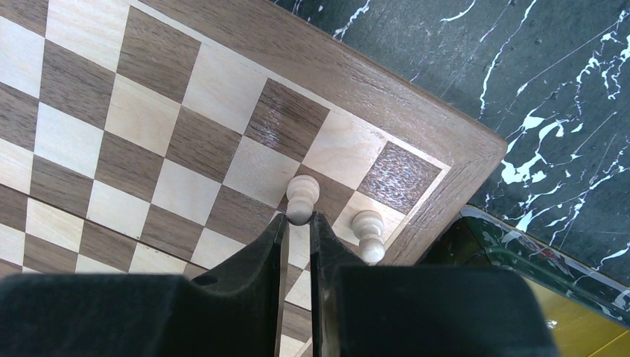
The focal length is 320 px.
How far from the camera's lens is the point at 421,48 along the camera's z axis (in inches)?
6.06

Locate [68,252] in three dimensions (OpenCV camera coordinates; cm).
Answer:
(-14.8, 4.4, 19.1)

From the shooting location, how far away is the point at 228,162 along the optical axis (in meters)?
0.16

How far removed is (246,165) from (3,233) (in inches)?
6.16

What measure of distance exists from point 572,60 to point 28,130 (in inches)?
10.42

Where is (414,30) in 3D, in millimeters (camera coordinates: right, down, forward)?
(46, -69, 151)

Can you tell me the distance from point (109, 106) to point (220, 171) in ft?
0.19

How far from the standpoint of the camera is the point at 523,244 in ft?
0.58

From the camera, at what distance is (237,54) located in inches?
5.37

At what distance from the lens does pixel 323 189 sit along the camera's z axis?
0.16m

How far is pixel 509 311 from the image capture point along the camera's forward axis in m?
0.03

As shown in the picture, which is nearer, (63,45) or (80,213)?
(63,45)

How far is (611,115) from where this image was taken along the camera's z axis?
6.42 inches

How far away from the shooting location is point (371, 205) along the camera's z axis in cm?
16.6

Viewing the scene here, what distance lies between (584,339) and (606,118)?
0.17 m

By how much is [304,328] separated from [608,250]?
0.653 feet

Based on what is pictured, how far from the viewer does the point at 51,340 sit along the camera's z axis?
0.097 ft

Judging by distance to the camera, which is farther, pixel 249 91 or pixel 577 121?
pixel 577 121

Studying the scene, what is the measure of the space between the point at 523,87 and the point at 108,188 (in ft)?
0.72

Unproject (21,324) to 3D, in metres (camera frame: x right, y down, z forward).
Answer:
(-0.028, 0.014, 0.030)
